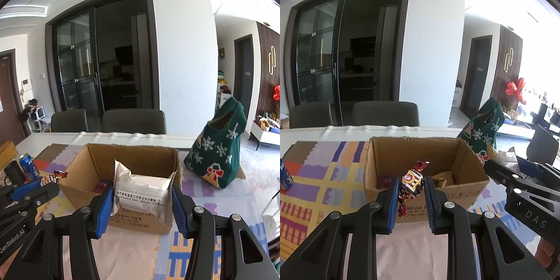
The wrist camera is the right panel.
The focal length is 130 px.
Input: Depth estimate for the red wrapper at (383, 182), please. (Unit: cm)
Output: Approximately 35.2 centimeters.
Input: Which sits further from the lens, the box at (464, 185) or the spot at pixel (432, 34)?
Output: Looks like the spot at pixel (432, 34).
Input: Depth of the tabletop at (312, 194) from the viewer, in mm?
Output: I'd say 272 millimeters.
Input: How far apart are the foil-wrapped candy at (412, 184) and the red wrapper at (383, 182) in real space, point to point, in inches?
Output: I'd say 10.8 inches.
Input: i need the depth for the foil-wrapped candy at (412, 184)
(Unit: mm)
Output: Roughly 109 millimeters.
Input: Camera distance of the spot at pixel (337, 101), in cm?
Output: Approximately 131.6 centimeters.
